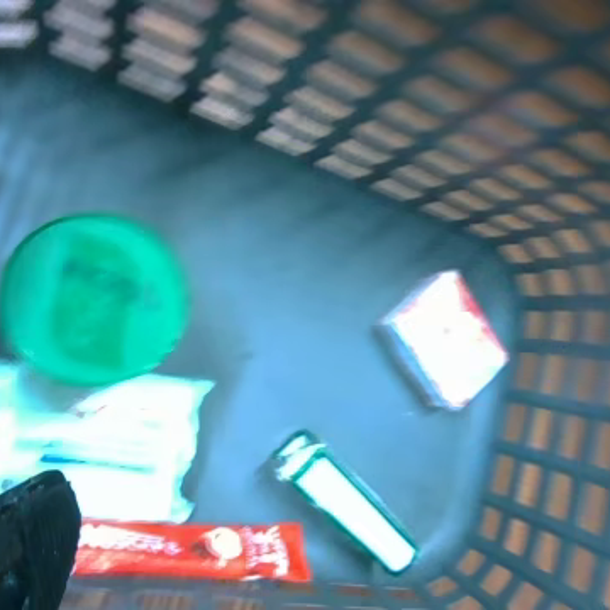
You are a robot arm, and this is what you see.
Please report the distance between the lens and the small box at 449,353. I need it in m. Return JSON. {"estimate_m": 0.344}
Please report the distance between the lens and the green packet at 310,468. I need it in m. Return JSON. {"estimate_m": 0.292}
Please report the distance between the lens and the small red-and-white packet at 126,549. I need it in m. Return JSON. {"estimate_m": 0.246}
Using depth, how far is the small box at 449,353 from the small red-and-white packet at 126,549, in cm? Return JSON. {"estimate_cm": 20.5}
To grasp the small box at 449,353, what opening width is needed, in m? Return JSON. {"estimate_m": 0.063}
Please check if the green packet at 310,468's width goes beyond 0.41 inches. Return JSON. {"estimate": true}
